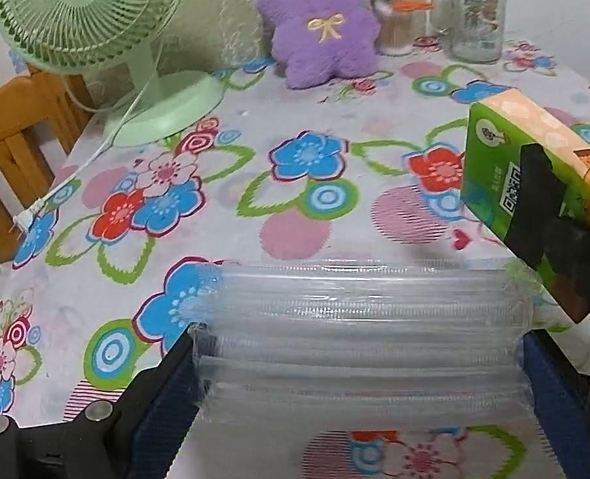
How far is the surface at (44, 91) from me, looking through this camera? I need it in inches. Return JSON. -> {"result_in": 20.1}
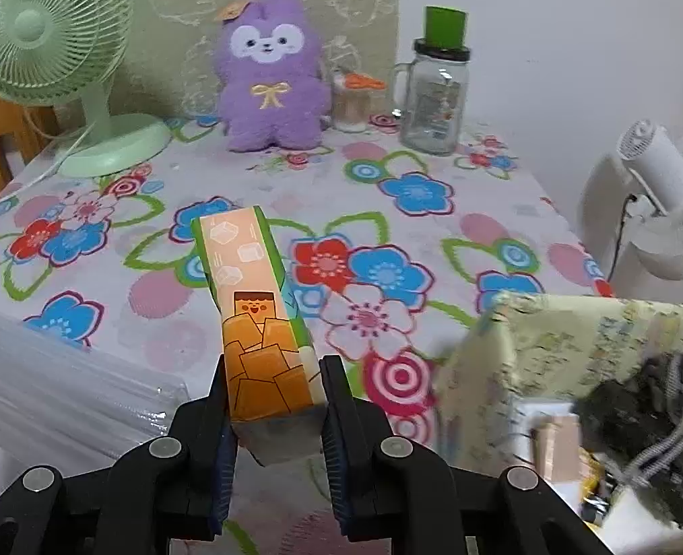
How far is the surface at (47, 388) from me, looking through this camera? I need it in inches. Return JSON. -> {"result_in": 4.4}
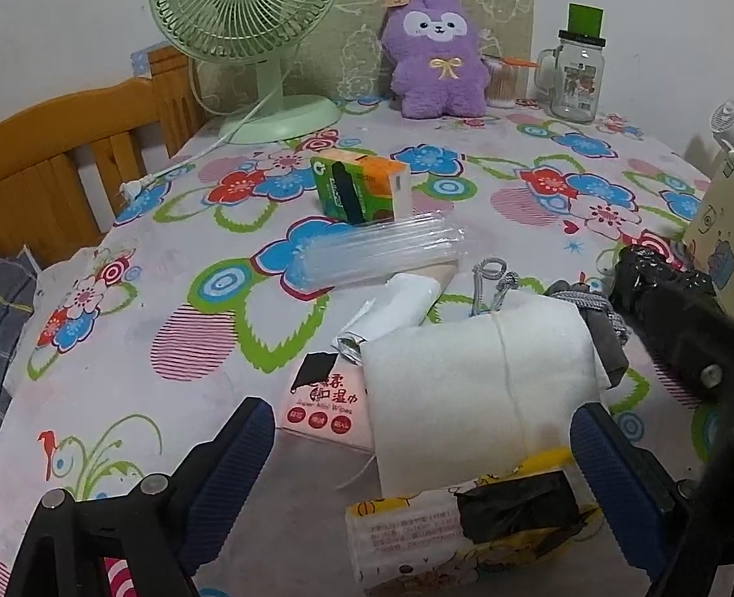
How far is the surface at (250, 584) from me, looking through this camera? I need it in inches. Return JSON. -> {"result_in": 4.8}
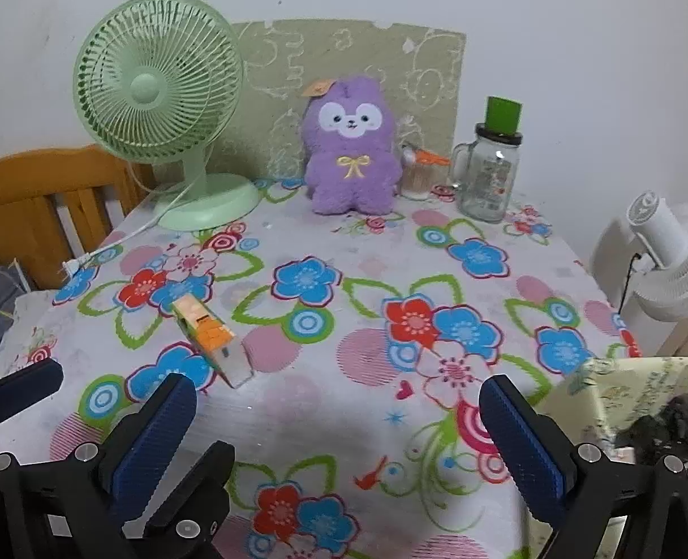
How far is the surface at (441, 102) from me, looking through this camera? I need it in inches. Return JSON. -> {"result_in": 20.7}
